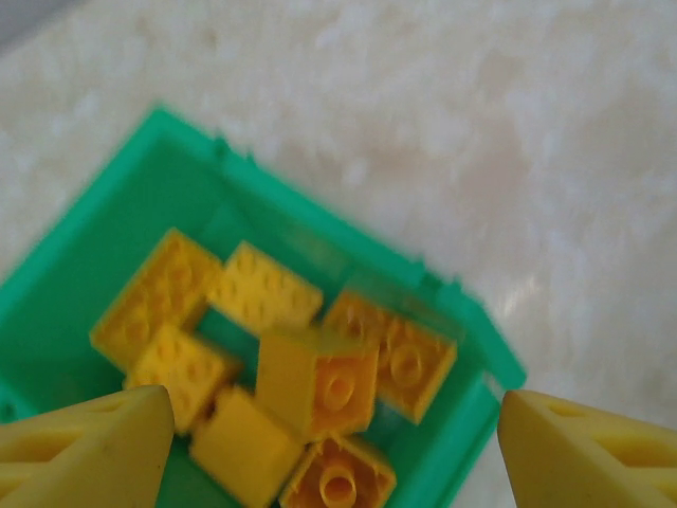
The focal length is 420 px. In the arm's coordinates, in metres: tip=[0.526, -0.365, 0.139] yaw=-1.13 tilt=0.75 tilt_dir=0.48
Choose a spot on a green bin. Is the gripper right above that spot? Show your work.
Green bin: pixel (159, 159)
Going straight down, the gripper lands at: (340, 398)
Gap right in the picture ~ -0.072 m
Gap up in the picture ~ 0.090 m
Picture right, in the arm's axes = (cos(yaw), sin(yaw)) = (cos(-1.13), sin(-1.13)) = (0.427, -0.904)
Picture up, in the arm's axes = (-sin(yaw), cos(yaw)) = (0.904, 0.427)
Move = gap right * picture right + gap up * picture up = -0.072 * (0.427, -0.904) + 0.090 * (0.904, 0.427) = (0.051, 0.104) m
Goal = tip + move = (0.526, -0.365) + (0.051, 0.104) = (0.577, -0.261) m
Length of the move = sqrt(0.051**2 + 0.104**2) = 0.116 m
Lined up (within 0.02 m)? 0.116 >= 0.02, so no
